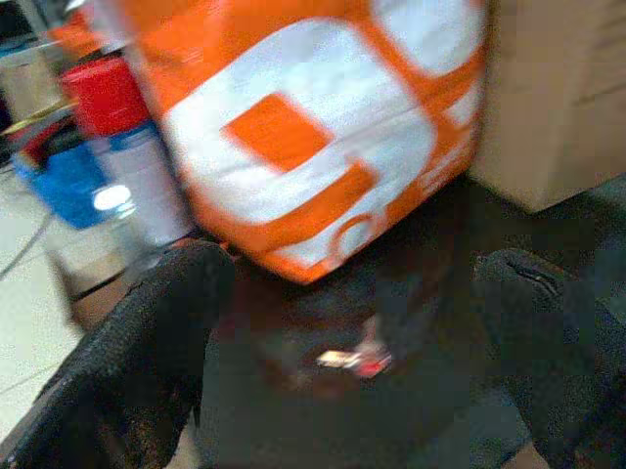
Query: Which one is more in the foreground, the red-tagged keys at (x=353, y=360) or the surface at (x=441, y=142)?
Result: the red-tagged keys at (x=353, y=360)
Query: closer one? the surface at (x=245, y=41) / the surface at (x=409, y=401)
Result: the surface at (x=245, y=41)
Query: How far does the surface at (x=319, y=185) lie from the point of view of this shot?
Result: around 33.3 centimeters
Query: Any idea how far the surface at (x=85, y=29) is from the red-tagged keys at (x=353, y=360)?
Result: around 38.8 centimeters
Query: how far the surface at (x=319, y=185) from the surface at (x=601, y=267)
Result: around 27.3 centimeters
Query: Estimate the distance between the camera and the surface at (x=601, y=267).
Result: around 36.4 centimeters
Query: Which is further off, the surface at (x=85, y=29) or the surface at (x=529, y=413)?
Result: the surface at (x=85, y=29)
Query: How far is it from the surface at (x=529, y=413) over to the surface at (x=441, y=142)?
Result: around 34.7 centimeters
